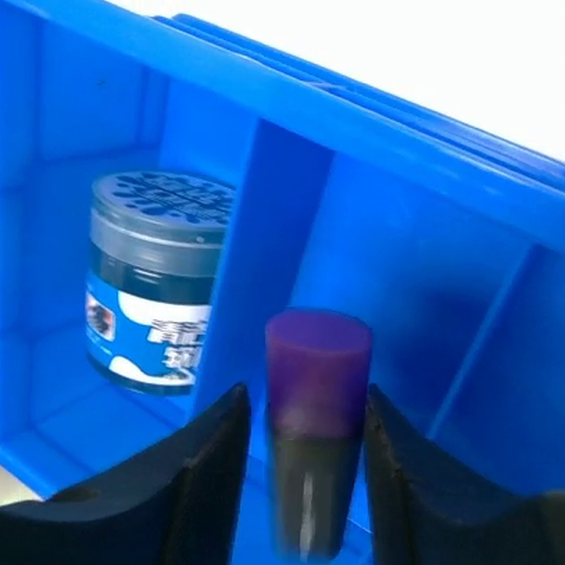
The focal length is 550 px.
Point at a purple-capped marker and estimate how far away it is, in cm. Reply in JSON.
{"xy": [318, 371], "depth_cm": 13.3}
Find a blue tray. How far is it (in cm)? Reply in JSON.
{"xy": [468, 176], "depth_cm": 10.9}
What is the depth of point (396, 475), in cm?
8.7
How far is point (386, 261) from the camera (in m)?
0.21
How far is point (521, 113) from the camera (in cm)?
17.2
